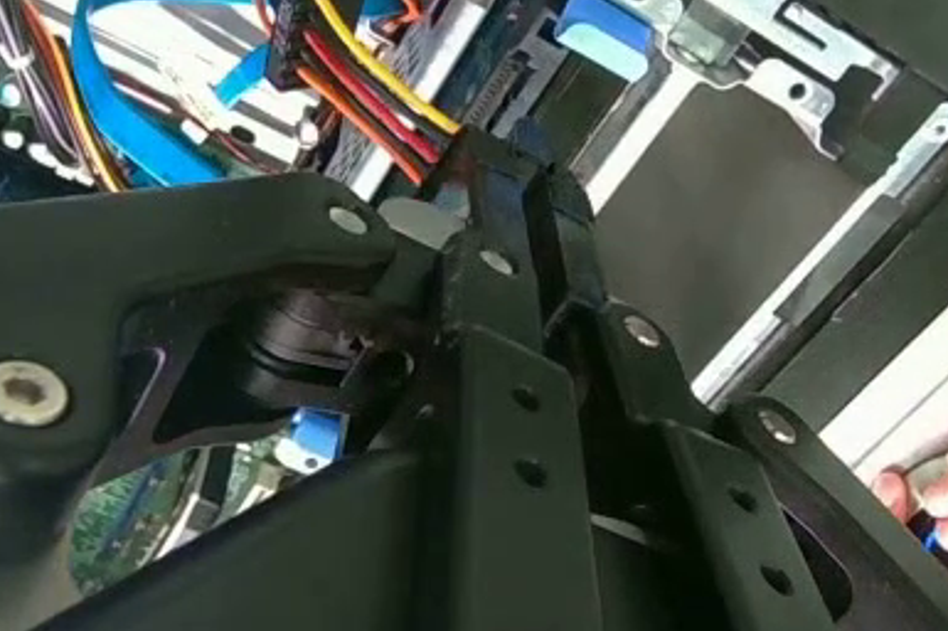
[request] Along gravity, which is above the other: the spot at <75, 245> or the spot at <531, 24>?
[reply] The spot at <75, 245> is higher.
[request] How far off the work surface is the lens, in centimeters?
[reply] It's 32.9 cm up.
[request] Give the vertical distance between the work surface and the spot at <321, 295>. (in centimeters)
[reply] Its height is 23.5 cm.
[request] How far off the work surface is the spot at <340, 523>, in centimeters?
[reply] Its height is 27.1 cm.
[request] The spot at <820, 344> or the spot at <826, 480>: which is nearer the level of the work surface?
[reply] The spot at <820, 344> is lower.
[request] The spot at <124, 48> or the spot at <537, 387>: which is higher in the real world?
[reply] It's the spot at <537, 387>.
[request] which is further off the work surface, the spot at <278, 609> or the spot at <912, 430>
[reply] It's the spot at <278, 609>.
